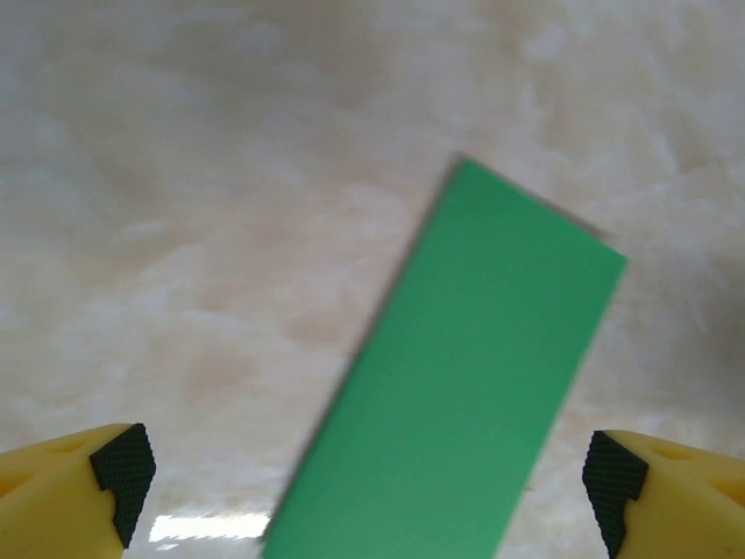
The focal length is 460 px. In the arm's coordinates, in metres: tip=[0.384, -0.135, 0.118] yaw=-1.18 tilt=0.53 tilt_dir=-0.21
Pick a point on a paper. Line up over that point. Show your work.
Paper: pixel (467, 383)
Going straight down, the gripper lands at: (289, 360)
Error right in the picture ≈ 0.081 m
Error up in the picture ≈ -0.014 m
Picture right, in the arm's axes = (cos(yaw), sin(yaw)) = (cos(-1.18), sin(-1.18)) = (0.381, -0.925)
Picture up, in the arm's axes = (-sin(yaw), cos(yaw)) = (0.925, 0.381)
Move = error right × picture right + error up × picture up = 0.081 × (0.381, -0.925) + (-0.014) × (0.925, 0.381) = (0.018, -0.080) m
Goal = tip + move = (0.384, -0.135) + (0.018, -0.080) = (0.402, -0.215) m
Distance to move = √(0.018² + (-0.080)²) = 0.082 m
Lined up before the move (within 0.02 m)? 0.082 ≥ 0.02, so no
